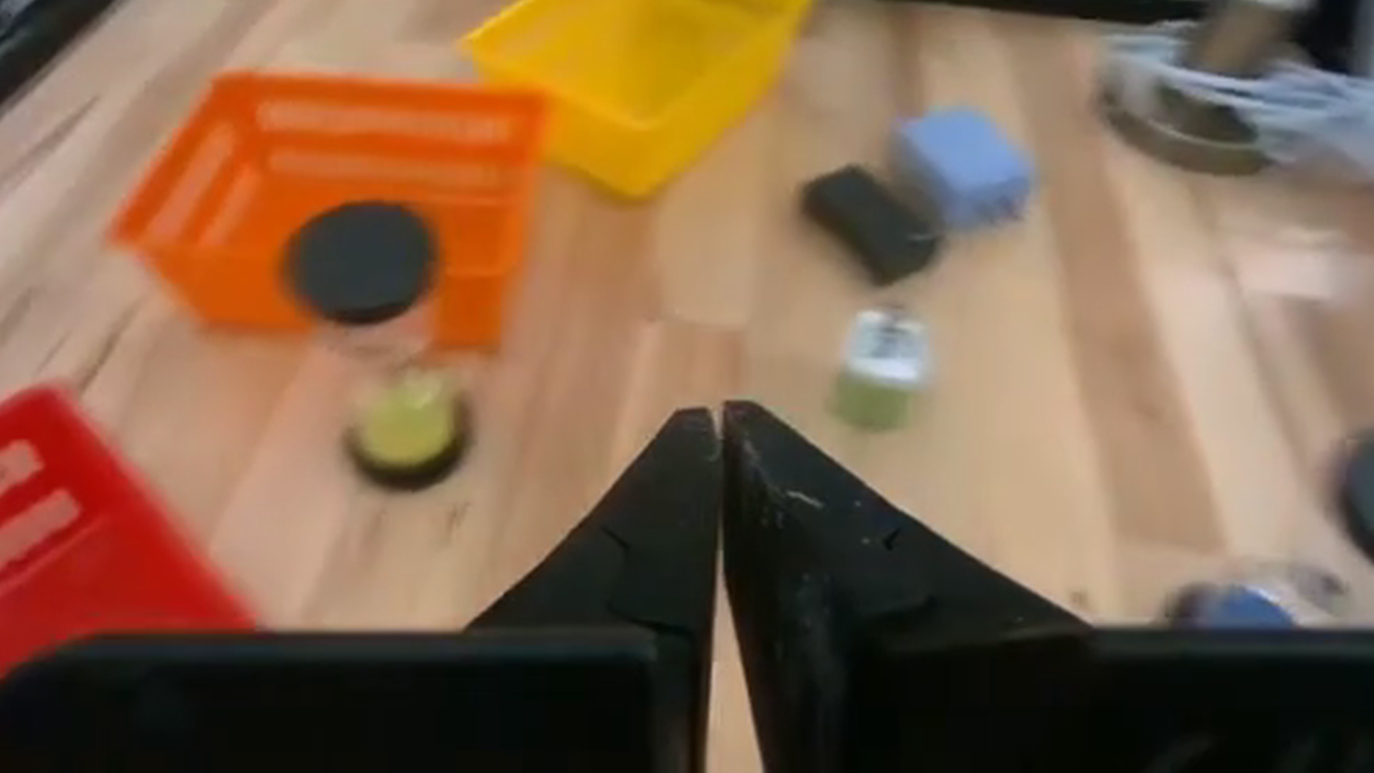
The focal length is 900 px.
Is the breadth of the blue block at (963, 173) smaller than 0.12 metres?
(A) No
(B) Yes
B
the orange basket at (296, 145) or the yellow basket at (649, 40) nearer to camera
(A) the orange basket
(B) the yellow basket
A
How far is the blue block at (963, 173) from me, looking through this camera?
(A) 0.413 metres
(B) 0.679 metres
A
